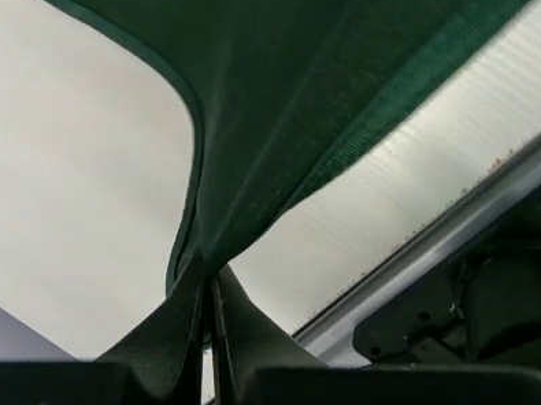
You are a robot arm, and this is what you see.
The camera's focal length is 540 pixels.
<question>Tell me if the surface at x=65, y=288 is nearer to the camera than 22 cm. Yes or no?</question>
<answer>No</answer>
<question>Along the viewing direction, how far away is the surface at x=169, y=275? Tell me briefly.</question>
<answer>Looks like 34.4 cm.</answer>
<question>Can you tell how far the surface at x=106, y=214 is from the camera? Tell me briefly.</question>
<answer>Depth: 33.1 cm.</answer>
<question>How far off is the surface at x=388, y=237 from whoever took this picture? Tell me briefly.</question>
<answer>About 29.9 cm from the camera.</answer>
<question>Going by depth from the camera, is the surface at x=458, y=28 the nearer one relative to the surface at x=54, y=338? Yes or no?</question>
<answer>Yes</answer>
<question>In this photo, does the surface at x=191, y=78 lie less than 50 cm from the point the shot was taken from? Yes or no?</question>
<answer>Yes</answer>
